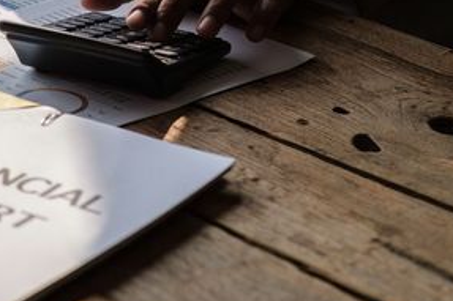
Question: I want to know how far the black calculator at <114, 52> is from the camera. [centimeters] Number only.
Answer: 132.5

